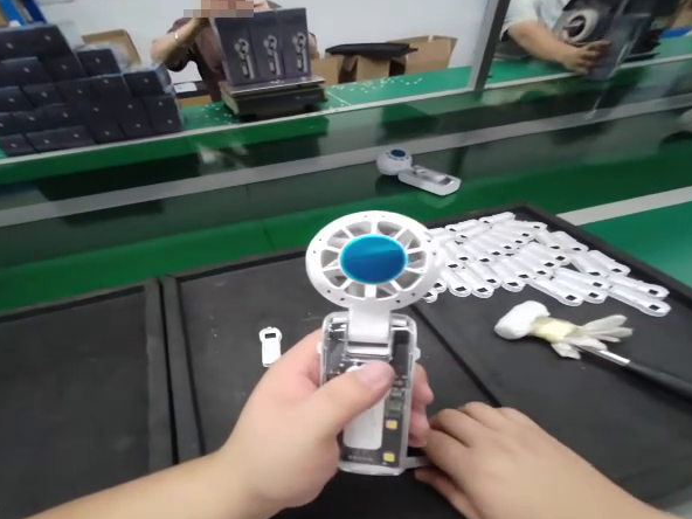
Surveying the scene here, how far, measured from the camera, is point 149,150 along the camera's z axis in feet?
3.38

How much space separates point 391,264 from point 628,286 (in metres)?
0.42

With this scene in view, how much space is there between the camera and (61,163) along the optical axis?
101.7 cm

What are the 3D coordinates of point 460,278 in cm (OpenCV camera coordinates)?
(13.8, 3.2, 46.1)

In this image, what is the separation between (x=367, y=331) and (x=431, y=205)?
0.57 meters

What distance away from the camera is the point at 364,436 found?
17.3 centimetres

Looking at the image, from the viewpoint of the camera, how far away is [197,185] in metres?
1.04

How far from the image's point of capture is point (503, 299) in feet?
1.44

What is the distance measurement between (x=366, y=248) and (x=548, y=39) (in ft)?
5.74

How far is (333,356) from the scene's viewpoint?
17.6 centimetres

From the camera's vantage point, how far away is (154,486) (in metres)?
0.17

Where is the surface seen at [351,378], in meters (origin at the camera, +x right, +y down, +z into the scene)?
(0.002, 0.070, 0.157)

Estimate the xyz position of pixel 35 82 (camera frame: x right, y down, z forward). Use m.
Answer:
(-0.745, -0.563, 0.843)

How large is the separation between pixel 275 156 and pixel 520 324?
44.29 inches

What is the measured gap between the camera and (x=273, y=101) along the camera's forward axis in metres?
1.05

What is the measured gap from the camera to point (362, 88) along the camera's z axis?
4.400 ft
